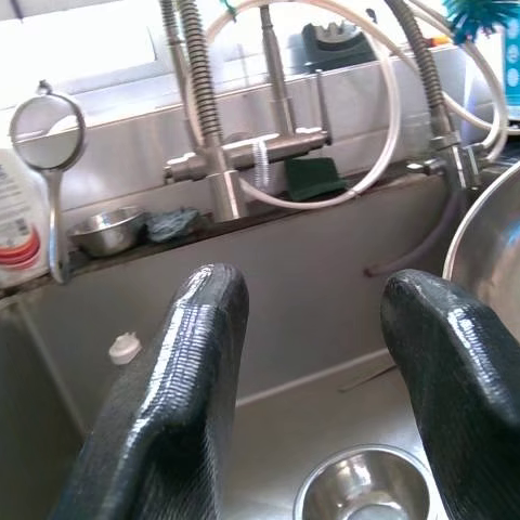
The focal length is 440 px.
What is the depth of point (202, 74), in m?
0.284
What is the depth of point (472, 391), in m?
0.061
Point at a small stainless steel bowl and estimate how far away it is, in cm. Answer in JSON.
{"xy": [364, 482], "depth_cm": 43.4}
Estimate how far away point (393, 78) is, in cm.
51.3
